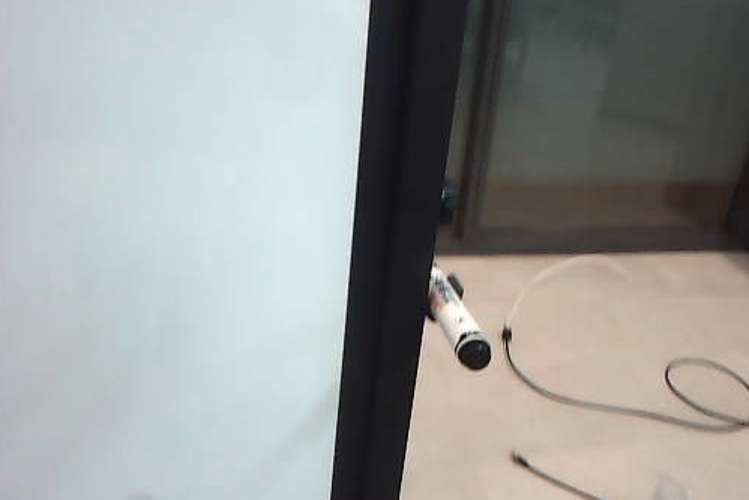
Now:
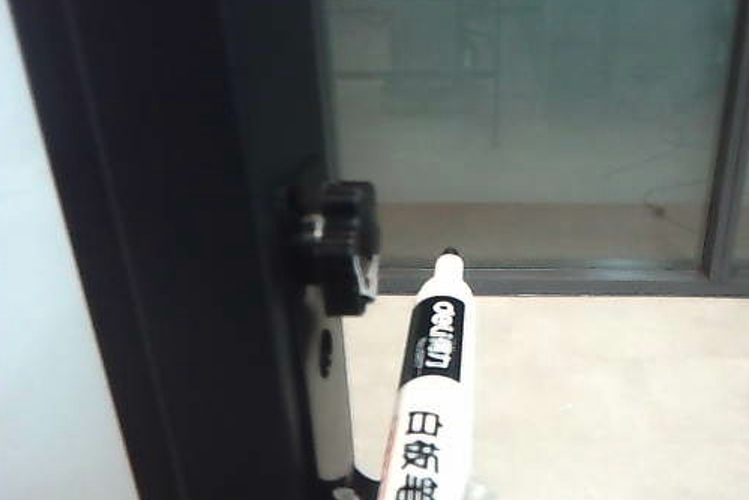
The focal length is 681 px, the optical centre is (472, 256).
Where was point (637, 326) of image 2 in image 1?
hidden
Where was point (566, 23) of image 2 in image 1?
hidden
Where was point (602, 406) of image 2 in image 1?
hidden
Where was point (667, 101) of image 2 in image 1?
hidden
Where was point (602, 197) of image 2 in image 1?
hidden
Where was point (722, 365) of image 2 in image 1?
[474, 310]
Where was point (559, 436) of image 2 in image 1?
hidden
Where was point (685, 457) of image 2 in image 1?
[450, 382]
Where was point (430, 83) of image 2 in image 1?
hidden
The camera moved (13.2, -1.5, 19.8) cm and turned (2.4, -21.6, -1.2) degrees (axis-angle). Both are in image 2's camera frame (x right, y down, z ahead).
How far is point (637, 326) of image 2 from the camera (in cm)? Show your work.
Match in image 1: hidden, so can't triangulate
Depth ≈ 179.0 cm
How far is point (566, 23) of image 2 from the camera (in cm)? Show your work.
Match in image 1: hidden, so can't triangulate
Depth ≈ 162.0 cm
